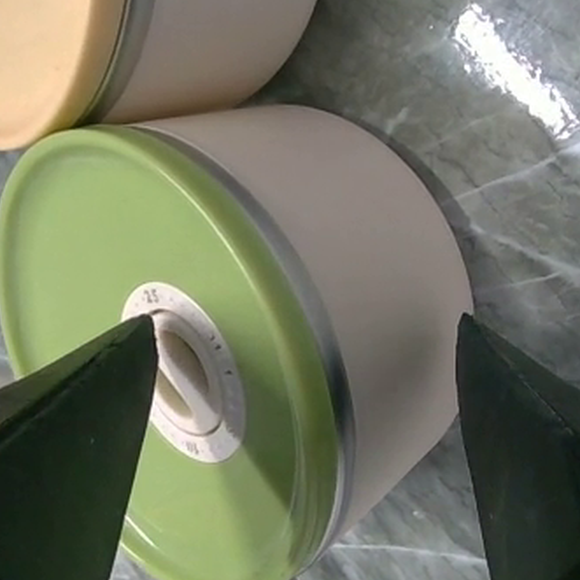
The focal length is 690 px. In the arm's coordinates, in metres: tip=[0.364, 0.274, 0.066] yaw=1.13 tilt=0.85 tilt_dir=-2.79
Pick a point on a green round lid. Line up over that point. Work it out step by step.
Green round lid: at (109, 212)
Going straight down, the gripper lands at: (302, 333)
Gap right in the picture ≈ -0.038 m
Gap up in the picture ≈ 0.025 m
Picture right, in the arm's axes = (cos(yaw), sin(yaw)) = (cos(1.13), sin(1.13)) = (0.427, 0.904)
Picture up, in the arm's axes = (-sin(yaw), cos(yaw)) = (-0.904, 0.427)
Move = gap right × picture right + gap up × picture up = -0.038 × (0.427, 0.904) + 0.025 × (-0.904, 0.427) = (-0.039, -0.024) m
Target = tip + move = (0.364, 0.274) + (-0.039, -0.024) = (0.325, 0.250) m
Length of the move = √((-0.039)² + (-0.024)²) = 0.046 m
Lined up before moving (within 0.02 m)? 0.046 ≥ 0.02, so no
